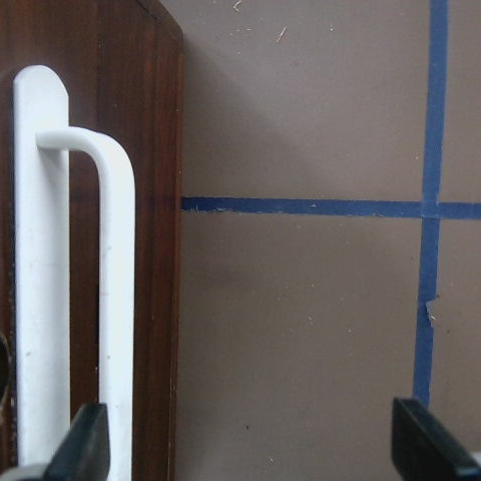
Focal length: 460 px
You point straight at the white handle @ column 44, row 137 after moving 0.070 metres left and 0.094 metres up.
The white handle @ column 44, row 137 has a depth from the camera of 0.159 metres.
